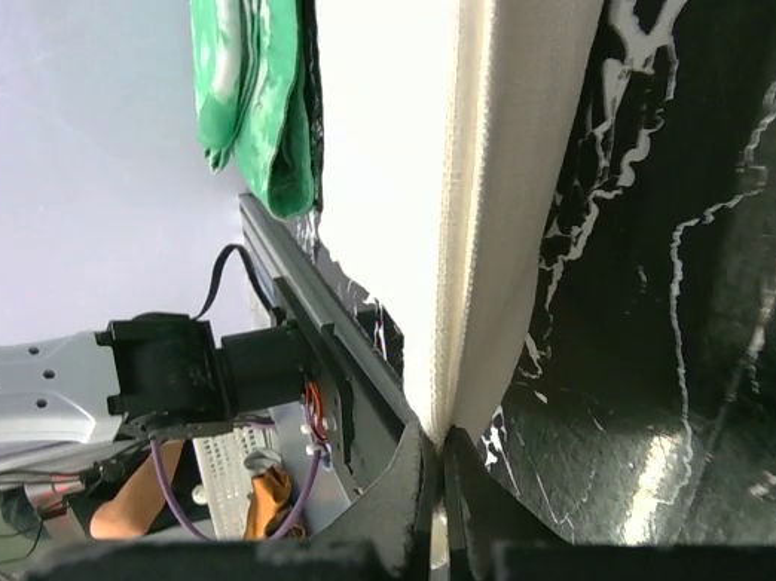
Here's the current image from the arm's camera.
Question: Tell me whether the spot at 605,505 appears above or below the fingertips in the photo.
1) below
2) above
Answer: 1

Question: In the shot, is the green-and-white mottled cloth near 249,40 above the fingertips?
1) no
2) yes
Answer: 2

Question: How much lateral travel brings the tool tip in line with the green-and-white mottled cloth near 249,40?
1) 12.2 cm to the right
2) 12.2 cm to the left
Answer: 2

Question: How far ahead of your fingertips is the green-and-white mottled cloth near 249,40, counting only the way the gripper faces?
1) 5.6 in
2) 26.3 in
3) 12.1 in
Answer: 3

